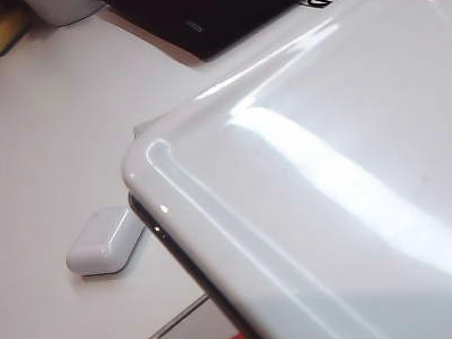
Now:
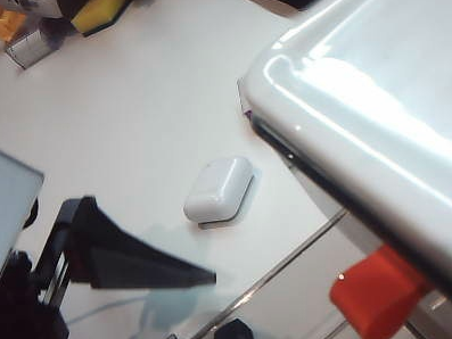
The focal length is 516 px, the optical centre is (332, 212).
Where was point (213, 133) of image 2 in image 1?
[105, 180]
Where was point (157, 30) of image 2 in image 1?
[52, 66]
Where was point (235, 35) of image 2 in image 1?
[135, 80]
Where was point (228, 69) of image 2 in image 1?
[126, 114]
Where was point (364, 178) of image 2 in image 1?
[225, 271]
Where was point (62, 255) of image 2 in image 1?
out of view
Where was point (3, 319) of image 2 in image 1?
out of view
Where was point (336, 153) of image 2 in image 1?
[202, 243]
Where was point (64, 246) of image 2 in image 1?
out of view
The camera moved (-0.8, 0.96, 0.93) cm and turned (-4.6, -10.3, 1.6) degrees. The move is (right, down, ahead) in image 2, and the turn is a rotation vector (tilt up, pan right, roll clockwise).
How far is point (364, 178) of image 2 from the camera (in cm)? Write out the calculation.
Same point in image 1: (225, 271)
Lens distortion: small
With the camera's turn undone = (225, 271) rotated by (4.6, 10.3, -1.6) degrees = (321, 230)
Disparity in y = 230 − 178 = 52 px
Pixels from centre = 230 − 212 = 18 px
Depth = (focal length × move down − pixels from centre × move ahead) ÷ disparity = (516 × 0.96 − 18 × 0.93) ÷ 52 = (495.36 − 16.74) ÷ 52 = 478.62 ÷ 52 = 9.2 cm
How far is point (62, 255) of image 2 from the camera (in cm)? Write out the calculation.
Same point in image 1: out of view, so can't triangulate
Depth by eye ≈ 28.6 cm
